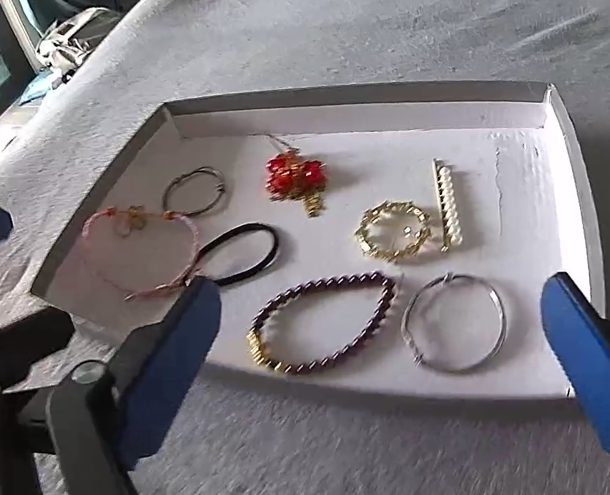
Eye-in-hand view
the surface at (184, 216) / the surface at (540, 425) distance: 0.23 meters
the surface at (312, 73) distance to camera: 0.37 meters
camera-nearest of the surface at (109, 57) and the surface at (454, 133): the surface at (454, 133)
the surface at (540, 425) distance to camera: 0.15 meters
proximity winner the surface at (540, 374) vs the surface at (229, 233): the surface at (540, 374)
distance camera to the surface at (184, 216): 0.28 meters
